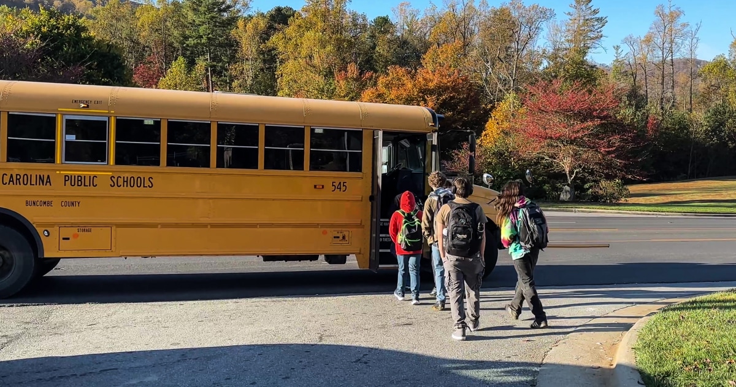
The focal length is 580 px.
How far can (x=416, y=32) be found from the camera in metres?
70.5

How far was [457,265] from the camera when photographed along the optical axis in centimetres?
593

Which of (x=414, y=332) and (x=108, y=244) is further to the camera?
(x=108, y=244)

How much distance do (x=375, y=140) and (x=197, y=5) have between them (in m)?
65.0

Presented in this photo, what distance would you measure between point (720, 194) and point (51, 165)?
44817 millimetres

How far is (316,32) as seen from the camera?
54.9m

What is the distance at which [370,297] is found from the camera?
8.08 m

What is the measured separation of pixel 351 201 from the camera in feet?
28.3

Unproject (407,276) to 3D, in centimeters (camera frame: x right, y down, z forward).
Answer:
(55, 115, 802)

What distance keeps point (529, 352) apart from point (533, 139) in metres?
29.3

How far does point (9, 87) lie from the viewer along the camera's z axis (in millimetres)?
7469

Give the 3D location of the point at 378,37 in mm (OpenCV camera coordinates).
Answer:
(1179, -17142, 63625)

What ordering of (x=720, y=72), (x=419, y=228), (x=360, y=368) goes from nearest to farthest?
(x=360, y=368) → (x=419, y=228) → (x=720, y=72)

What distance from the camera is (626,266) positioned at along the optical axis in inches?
448

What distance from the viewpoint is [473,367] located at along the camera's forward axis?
17.0 feet

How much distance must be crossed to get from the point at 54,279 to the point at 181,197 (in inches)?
118

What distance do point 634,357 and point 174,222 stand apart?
5861mm

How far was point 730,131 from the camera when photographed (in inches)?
2331

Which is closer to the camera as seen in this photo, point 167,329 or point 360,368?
point 360,368

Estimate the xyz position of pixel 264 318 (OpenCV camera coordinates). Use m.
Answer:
(-1.21, 1.46, 6.76)

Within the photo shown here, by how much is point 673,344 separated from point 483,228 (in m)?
2.05

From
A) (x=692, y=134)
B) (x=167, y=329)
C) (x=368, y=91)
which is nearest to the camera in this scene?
(x=167, y=329)

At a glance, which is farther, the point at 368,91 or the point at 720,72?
the point at 720,72
